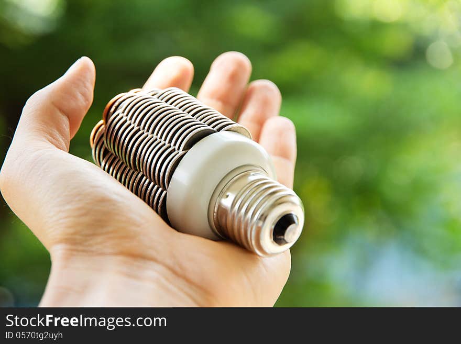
the screw thread depth value ... 25 centimeters.
the light bulb z distance from camera ... 27 centimeters.
depth at the point at [127, 122] ... 29 centimeters.
the point at [199, 147] distance to camera ... 27 centimeters.
Euclidean distance the light bulb at [197, 169] to the screw thread at [258, 213] ... 3 centimeters.
the point at [18, 174] camera range ... 29 centimeters.
